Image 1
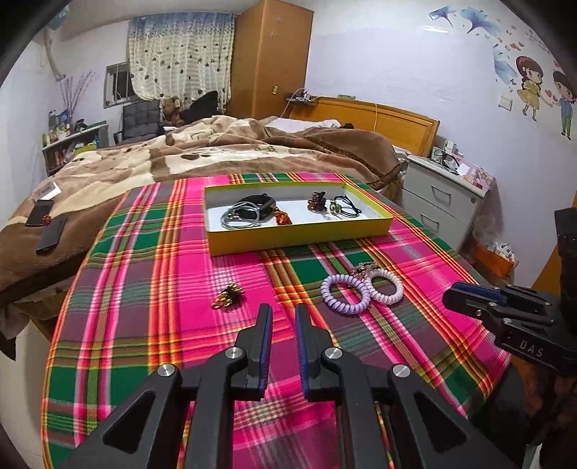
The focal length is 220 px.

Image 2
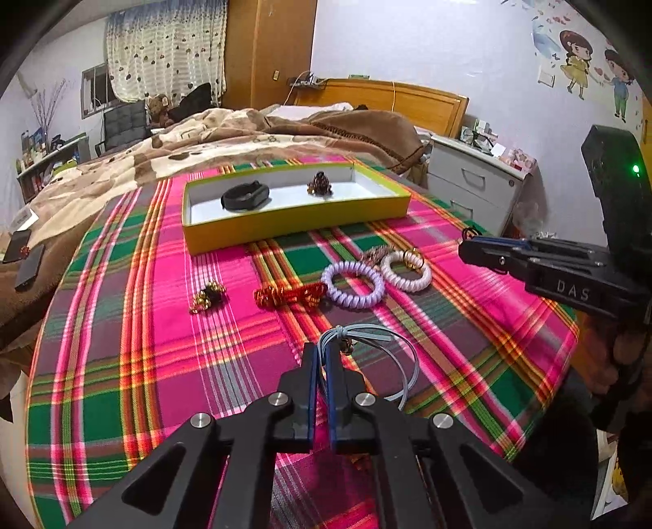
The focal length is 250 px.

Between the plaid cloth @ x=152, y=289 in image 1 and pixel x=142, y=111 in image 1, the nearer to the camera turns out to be the plaid cloth @ x=152, y=289 in image 1.
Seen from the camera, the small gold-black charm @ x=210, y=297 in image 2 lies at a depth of 18 centimetres.
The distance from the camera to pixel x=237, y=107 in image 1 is 203 centimetres.
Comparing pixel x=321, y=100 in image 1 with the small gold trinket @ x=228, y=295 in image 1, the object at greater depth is pixel x=321, y=100 in image 1.
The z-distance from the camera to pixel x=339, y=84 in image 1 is 148 centimetres.
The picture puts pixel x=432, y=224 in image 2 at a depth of 33 centimetres.
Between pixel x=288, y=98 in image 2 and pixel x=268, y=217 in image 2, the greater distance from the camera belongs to pixel x=288, y=98 in image 2.
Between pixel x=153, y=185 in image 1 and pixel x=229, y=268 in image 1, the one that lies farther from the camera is pixel x=153, y=185 in image 1.
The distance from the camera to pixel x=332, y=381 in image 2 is 9 centimetres.
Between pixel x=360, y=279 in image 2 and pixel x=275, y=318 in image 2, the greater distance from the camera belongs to pixel x=360, y=279 in image 2.
